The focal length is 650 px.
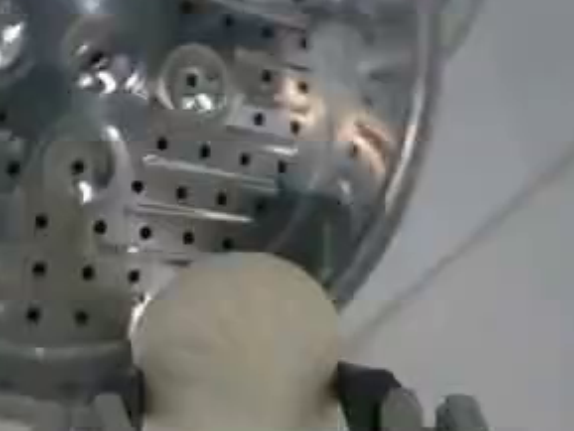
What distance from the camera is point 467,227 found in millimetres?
668

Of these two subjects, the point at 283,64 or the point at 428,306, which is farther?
the point at 428,306

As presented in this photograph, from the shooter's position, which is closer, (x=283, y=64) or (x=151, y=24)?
(x=151, y=24)

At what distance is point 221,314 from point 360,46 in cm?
20.2

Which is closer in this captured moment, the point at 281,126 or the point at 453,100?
the point at 281,126

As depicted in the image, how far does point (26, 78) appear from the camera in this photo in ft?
0.923

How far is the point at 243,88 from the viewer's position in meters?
0.342

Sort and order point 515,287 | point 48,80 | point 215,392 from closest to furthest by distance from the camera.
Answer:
point 215,392
point 48,80
point 515,287

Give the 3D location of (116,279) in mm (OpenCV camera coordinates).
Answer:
(-87, 32, 319)

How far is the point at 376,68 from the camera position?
0.340 metres

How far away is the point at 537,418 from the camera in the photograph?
18.16 inches

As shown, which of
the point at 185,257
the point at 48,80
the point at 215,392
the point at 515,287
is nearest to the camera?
the point at 215,392

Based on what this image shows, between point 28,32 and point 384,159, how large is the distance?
177 millimetres

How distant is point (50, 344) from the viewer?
30.3 centimetres

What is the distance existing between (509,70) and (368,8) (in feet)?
1.243

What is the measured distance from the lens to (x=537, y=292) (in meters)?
0.574

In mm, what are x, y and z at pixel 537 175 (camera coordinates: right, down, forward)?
(262, -42, 718)

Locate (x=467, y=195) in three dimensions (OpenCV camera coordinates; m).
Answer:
(0.175, -0.019, 0.663)

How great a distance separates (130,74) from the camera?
0.308m

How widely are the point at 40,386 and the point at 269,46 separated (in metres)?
0.205

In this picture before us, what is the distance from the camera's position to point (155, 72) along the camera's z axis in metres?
0.315

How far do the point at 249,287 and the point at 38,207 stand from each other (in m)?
0.139

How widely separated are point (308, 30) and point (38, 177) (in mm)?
166
